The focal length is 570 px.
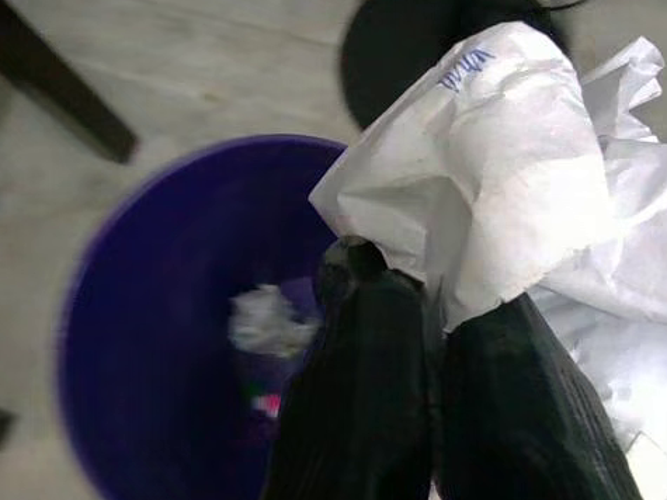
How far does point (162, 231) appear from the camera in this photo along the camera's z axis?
1.284 ft

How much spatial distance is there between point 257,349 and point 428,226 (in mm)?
535

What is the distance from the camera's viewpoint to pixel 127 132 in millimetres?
673

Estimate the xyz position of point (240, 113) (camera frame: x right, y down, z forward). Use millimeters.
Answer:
(-114, -169, 708)

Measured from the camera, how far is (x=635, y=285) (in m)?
0.076

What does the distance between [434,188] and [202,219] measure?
35.7 centimetres

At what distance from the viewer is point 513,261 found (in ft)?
0.209

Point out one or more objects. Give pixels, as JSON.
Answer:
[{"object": "crumpled white paper", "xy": [582, 222]}]

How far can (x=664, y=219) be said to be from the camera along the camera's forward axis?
78mm

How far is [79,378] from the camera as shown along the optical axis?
35.3cm

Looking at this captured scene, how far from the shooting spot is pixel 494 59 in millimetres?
81

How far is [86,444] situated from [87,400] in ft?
0.092

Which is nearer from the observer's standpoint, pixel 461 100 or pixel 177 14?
pixel 461 100

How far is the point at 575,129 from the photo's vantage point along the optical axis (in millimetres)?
73

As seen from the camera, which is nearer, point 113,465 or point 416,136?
point 416,136

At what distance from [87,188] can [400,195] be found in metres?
0.692

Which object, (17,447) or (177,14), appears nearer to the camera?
(17,447)

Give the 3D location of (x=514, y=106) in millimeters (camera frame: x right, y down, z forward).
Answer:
(24, -19, 73)
